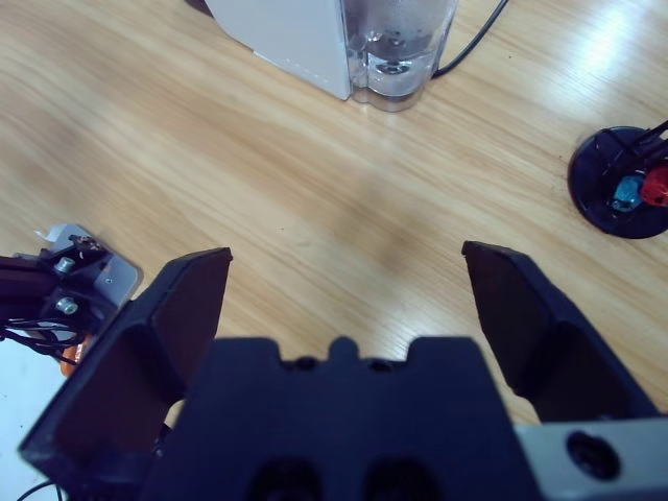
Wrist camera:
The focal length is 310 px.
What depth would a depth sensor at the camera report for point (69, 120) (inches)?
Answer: 14.4 in.
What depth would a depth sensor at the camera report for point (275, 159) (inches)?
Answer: 13.2 in.
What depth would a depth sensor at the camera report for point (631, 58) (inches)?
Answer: 12.2 in.
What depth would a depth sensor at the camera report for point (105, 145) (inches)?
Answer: 14.0 in.
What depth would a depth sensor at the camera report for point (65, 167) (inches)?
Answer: 14.1 in.
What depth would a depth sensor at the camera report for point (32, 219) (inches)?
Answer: 13.9 in.
